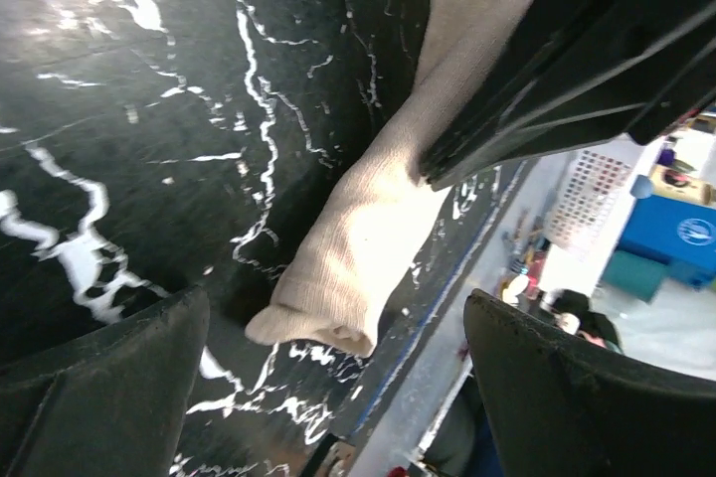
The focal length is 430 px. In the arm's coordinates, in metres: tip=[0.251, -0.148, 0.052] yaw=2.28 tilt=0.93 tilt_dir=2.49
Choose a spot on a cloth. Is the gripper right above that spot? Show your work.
Cloth: pixel (371, 231)
Where the gripper would land: (255, 248)
Error right in the picture ≈ 0.032 m
Error up in the picture ≈ 0.005 m
Picture right, in the arm's axes = (cos(yaw), sin(yaw)) = (cos(2.28), sin(2.28)) = (-0.651, 0.759)
Picture up, in the arm's axes = (-sin(yaw), cos(yaw)) = (-0.759, -0.651)
Move = error right × picture right + error up × picture up = 0.032 × (-0.651, 0.759) + 0.005 × (-0.759, -0.651) = (-0.025, 0.021) m
New position = tip + move = (0.251, -0.148) + (-0.025, 0.021) = (0.226, -0.127) m
Distance to move = √((-0.025)² + 0.021²) = 0.033 m
Lined up (within 0.02 m)? 0.033 ≥ 0.02, so no
